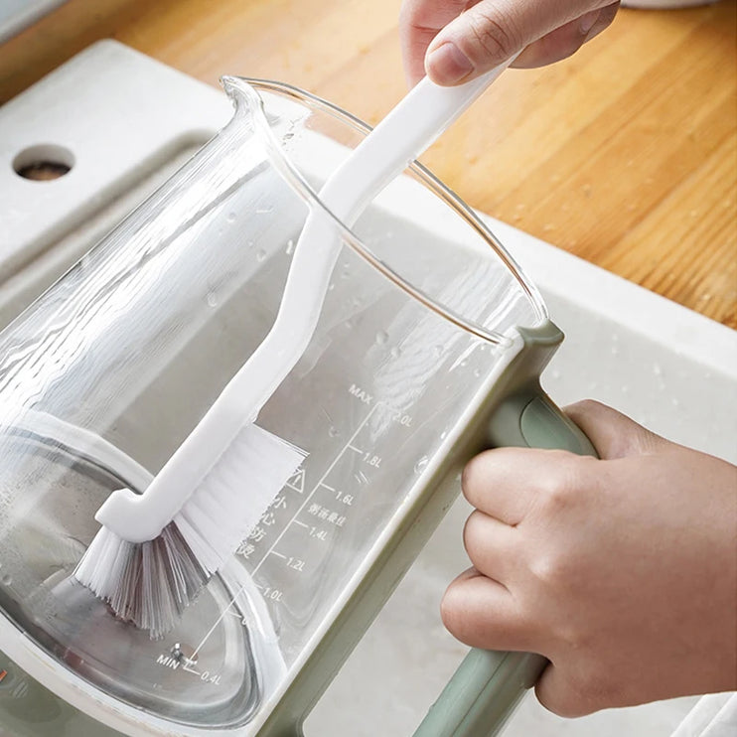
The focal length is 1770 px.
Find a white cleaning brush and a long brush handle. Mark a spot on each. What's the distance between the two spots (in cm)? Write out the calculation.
White cleaning brush: at (225, 437), depth ~ 55.5 cm
Long brush handle: at (294, 301), depth ~ 56.3 cm
Gap across the image ~ 4.8 cm
Depth gap = 56.3 - 55.5 = 0.8 cm
Distance = sqrt(gap across the image**2 + depth gap**2) = sqrt(4.8**2 + 0.8**2) = 4.9 cm
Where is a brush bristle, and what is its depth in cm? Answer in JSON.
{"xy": [190, 535], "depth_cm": 55.8}
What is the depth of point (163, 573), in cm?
56.4
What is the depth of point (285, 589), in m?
0.576
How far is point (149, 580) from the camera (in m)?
0.565
